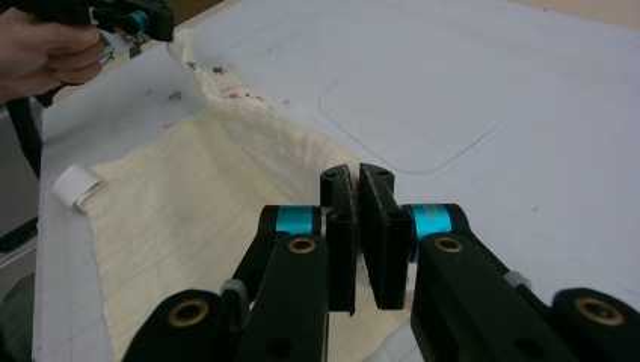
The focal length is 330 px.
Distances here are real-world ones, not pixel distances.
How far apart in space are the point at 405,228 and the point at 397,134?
0.623ft

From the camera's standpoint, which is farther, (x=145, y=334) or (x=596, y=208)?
(x=596, y=208)

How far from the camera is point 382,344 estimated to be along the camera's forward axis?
16.8 centimetres

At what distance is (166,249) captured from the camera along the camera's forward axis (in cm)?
24.5

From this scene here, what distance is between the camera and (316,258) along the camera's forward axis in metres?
0.065

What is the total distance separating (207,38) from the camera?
1.542ft

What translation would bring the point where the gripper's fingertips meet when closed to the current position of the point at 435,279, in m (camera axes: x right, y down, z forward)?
(0.013, 0.012, -0.050)

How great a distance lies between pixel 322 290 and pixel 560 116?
247mm

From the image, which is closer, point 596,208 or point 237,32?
point 596,208

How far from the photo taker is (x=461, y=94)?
10.48 inches

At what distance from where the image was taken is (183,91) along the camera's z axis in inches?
15.39

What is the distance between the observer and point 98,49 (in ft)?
1.017

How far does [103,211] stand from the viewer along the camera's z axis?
29.2 cm

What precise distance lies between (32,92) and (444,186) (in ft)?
1.255

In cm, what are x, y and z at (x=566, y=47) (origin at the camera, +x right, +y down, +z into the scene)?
(20.4, -11.0, 26.8)

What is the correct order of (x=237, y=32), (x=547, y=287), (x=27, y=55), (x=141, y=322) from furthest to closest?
(x=237, y=32) > (x=27, y=55) > (x=141, y=322) > (x=547, y=287)

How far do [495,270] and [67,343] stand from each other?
27.2cm

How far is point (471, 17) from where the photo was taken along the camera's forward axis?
0.331m

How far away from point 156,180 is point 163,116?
3.94 inches

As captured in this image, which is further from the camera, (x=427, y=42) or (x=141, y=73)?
(x=141, y=73)

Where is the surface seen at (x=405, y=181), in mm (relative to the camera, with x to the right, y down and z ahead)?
(59, 1, 227)

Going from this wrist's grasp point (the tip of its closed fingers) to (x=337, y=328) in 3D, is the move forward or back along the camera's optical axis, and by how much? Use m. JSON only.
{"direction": "forward", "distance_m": 0.066}

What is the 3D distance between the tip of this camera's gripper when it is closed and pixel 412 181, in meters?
0.126

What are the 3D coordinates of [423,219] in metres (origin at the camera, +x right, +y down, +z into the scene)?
(0.025, 0.010, 0.080)

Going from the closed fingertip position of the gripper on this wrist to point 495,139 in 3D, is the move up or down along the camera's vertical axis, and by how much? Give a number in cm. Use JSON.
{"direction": "up", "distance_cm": 3.5}

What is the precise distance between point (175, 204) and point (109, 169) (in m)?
0.113

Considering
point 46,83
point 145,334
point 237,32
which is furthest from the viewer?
point 237,32
